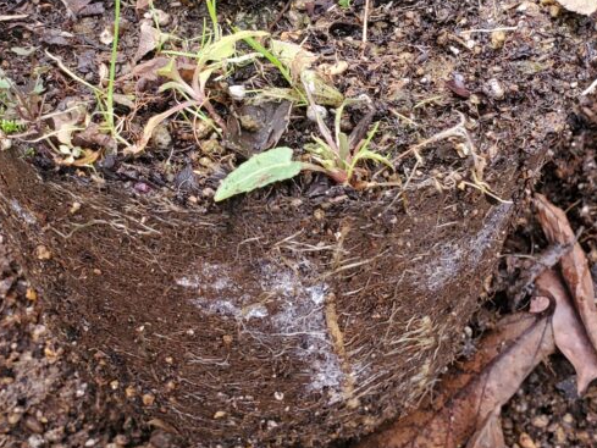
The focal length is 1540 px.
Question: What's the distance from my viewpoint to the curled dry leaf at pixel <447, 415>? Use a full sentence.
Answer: Seen from the camera, the curled dry leaf at pixel <447, 415> lies at a depth of 596 millimeters.

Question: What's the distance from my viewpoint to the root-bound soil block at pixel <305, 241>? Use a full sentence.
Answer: Seen from the camera, the root-bound soil block at pixel <305, 241> lies at a depth of 485 millimeters.

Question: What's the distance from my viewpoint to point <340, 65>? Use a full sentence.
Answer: Seen from the camera, point <340, 65> lies at a depth of 495 millimeters.

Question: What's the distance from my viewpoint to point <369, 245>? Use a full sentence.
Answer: Seen from the camera, point <369, 245> lies at a depth of 492 millimeters.

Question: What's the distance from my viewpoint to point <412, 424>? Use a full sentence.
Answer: Seen from the camera, point <412, 424> lies at a depth of 597 millimeters.

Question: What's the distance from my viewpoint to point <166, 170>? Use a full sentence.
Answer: Seen from the camera, point <166, 170> lies at a depth of 479 millimeters.

